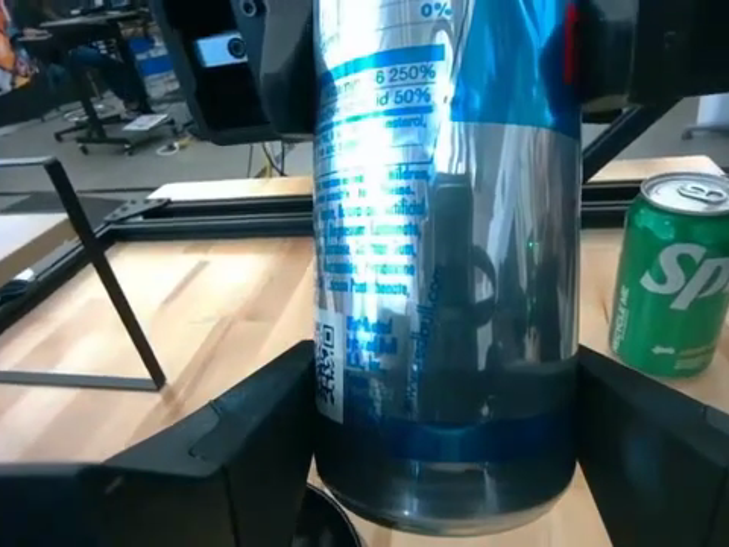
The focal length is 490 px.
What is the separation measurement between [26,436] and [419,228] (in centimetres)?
39.2

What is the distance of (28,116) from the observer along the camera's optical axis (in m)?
4.919

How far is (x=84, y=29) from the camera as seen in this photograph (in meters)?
3.769

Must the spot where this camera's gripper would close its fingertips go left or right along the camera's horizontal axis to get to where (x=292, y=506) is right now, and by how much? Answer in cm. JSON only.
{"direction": "left", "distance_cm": 3.0}

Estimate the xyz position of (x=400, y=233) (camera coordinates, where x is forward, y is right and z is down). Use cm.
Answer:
(8.0, 0.6, -0.7)

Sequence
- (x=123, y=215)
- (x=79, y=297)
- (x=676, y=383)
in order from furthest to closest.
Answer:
(x=123, y=215), (x=79, y=297), (x=676, y=383)

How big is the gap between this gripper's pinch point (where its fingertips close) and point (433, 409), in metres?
0.030

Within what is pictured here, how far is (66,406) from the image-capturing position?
0.378 metres

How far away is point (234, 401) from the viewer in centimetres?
7.6

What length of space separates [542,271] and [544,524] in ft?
0.714

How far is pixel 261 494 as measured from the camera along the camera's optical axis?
0.236ft

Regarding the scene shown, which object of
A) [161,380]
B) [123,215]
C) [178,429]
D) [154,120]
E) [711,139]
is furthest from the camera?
[154,120]

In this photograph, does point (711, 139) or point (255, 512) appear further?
point (711, 139)

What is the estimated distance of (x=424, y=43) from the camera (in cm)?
7.7

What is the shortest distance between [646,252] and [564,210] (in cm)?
22.7

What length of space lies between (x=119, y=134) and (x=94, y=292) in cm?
406.2

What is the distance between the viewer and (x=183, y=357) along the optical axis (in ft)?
1.335

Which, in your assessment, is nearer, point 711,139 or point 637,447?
point 637,447

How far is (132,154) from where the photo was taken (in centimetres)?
382.5

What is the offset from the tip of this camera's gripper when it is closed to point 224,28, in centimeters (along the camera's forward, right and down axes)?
(5.9, -6.4, -10.2)

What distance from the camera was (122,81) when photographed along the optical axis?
414.0 cm

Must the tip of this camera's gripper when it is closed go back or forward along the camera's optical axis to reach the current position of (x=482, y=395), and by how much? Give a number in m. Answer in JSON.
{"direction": "back", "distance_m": 0.029}

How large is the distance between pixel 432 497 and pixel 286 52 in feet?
0.269

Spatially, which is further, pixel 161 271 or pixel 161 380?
pixel 161 271

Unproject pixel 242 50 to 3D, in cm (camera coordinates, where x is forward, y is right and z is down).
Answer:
(16.3, -3.9, -7.2)

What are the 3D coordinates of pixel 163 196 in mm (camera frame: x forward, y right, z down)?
(715, -283, -109)

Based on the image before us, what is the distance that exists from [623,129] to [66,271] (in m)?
0.586
